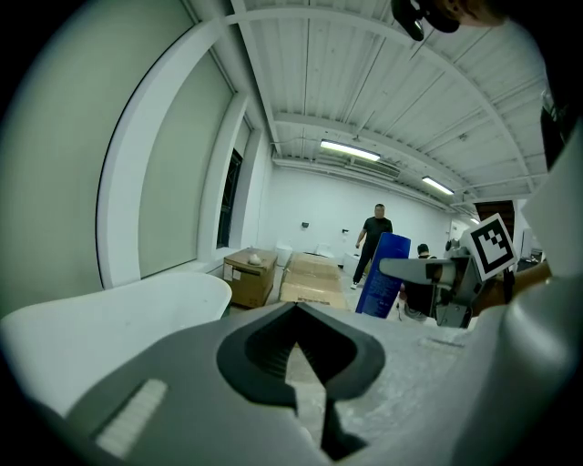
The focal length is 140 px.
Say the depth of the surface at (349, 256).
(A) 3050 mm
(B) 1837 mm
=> (A) 3050 mm
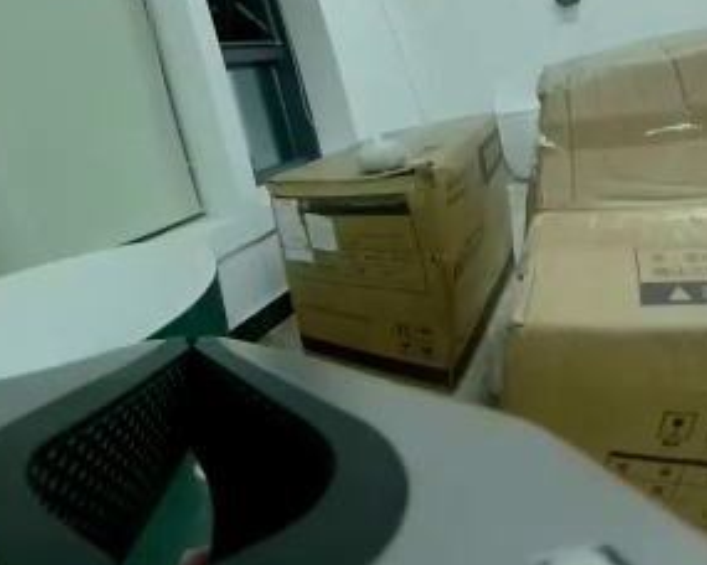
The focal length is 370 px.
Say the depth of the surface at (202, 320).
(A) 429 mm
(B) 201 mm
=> (A) 429 mm
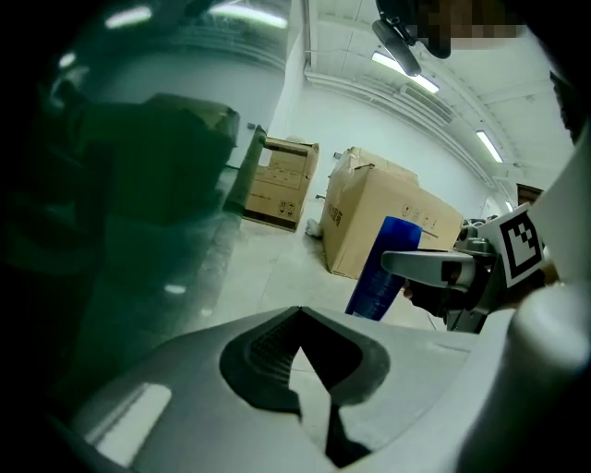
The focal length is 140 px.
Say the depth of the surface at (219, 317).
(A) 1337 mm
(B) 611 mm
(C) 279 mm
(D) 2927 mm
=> (C) 279 mm
